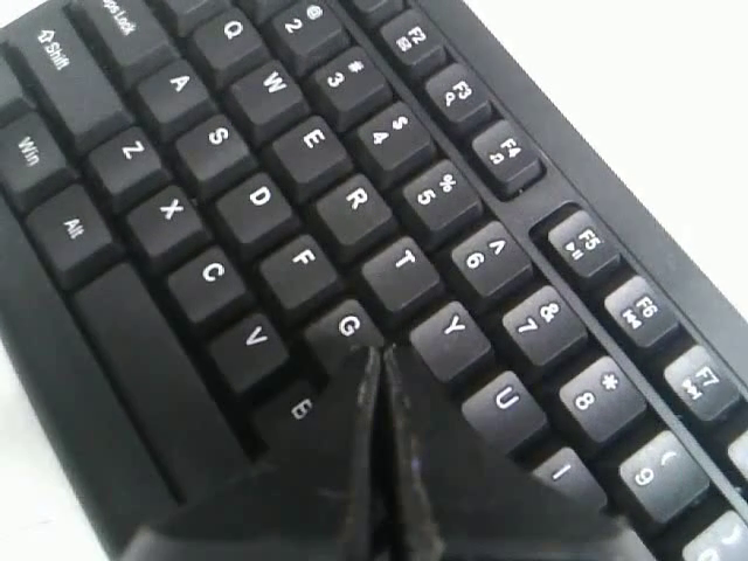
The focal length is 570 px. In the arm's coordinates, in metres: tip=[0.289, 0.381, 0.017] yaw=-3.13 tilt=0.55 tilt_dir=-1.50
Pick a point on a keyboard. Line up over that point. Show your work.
Keyboard: pixel (253, 189)
Going straight down, the gripper lands at: (381, 416)
Offset right in the image: about -0.031 m
Offset up in the image: about 0.052 m
Image right, in the arm's axes = (cos(yaw), sin(yaw)) = (cos(-3.13), sin(-3.13)) = (-1.000, -0.012)
Image up, in the arm's axes = (-sin(yaw), cos(yaw)) = (0.012, -1.000)
Move = offset right * image right + offset up * image up = -0.031 * (-1.000, -0.012) + 0.052 * (0.012, -1.000) = (0.032, -0.052) m
Target = tip + move = (0.289, 0.381) + (0.032, -0.052) = (0.321, 0.329) m
Length of the move = sqrt(0.032^2 + (-0.052)^2) = 0.061 m
Lined up already (within 0.02 m)? 0.061 >= 0.02, so no
